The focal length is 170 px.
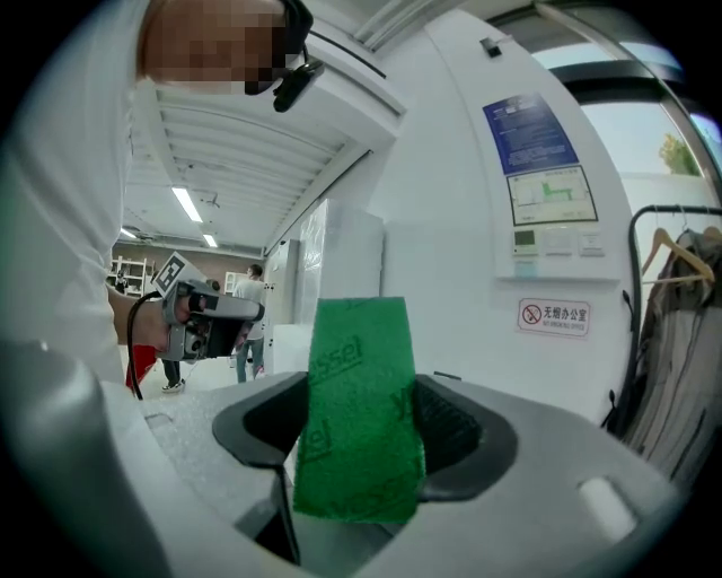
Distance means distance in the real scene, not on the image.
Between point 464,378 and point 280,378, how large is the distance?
0.763 m

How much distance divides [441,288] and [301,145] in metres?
1.888

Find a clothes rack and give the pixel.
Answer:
(635, 288)

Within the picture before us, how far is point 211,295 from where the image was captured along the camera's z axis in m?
0.180

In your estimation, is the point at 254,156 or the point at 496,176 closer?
the point at 496,176

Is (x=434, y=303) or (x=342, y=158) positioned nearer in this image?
(x=434, y=303)

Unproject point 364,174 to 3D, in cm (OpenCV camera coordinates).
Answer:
(2.2, -95.8, 128.8)

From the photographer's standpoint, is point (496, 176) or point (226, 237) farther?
point (226, 237)

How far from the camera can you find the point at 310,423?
9.1 centimetres

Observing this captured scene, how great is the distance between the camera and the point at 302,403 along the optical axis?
0.308ft

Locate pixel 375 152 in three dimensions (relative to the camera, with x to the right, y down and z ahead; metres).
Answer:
(0.106, -1.122, 1.202)

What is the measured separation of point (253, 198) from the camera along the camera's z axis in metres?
2.311

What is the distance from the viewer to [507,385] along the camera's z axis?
1.514 feet

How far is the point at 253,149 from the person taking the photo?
1365mm

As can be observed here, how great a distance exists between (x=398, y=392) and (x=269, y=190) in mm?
2920

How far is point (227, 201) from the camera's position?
231.1 centimetres

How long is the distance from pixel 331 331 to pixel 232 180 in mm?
2901

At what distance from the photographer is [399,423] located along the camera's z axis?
0.091 m
